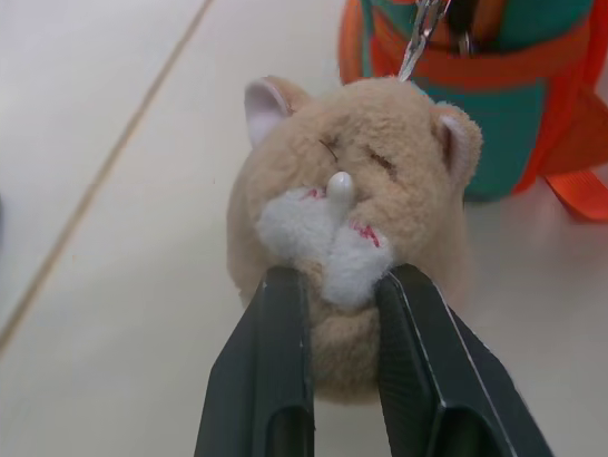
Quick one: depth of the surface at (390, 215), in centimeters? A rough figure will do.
9

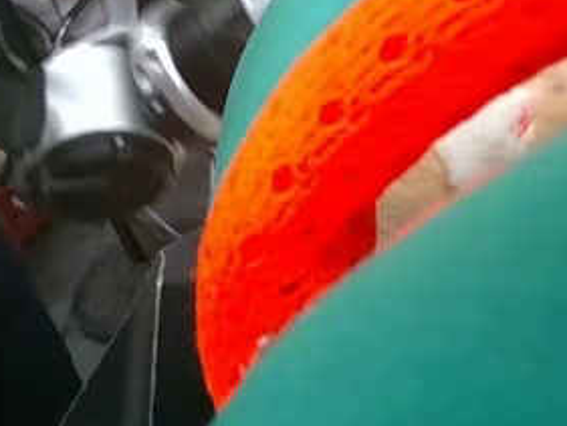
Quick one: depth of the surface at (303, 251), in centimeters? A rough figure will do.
6

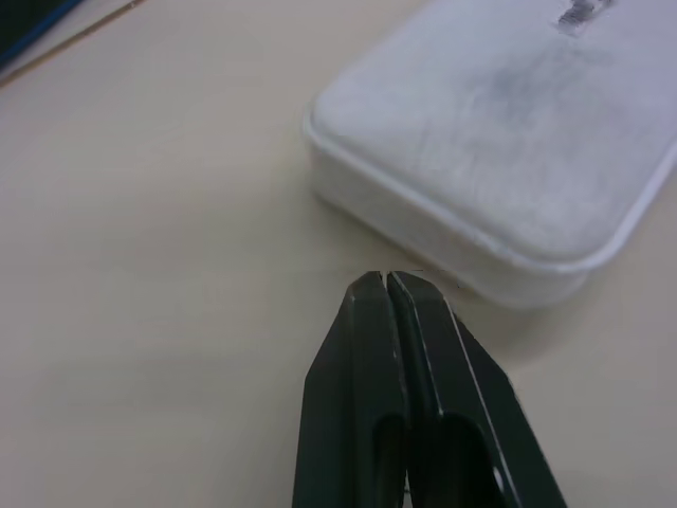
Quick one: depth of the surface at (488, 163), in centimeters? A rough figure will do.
10

